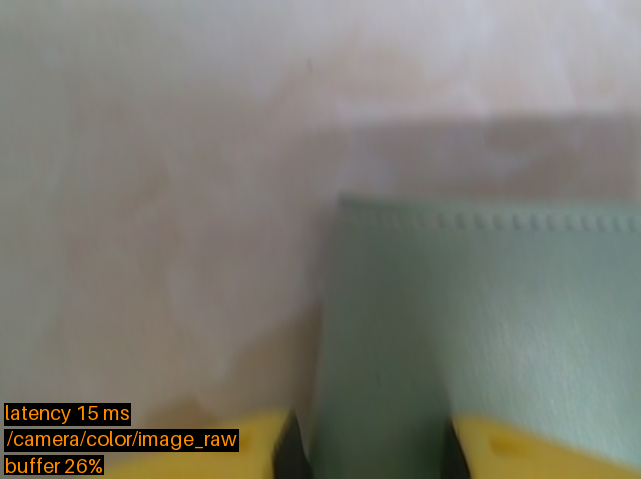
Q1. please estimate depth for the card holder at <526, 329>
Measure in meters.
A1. 0.090 meters.

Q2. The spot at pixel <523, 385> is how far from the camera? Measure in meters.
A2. 0.091 meters.

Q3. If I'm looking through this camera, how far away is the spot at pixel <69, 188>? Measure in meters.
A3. 0.086 meters.

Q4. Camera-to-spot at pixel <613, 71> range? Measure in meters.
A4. 0.110 meters.

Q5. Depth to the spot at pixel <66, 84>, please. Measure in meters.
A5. 0.084 meters.

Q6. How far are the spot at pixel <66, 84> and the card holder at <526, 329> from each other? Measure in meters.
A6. 0.076 meters.

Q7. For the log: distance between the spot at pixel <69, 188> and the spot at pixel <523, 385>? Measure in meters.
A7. 0.075 meters.

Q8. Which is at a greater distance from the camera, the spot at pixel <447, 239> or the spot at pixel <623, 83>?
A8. The spot at pixel <623, 83>.

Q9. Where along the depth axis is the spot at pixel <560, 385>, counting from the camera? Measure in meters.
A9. 0.092 meters.

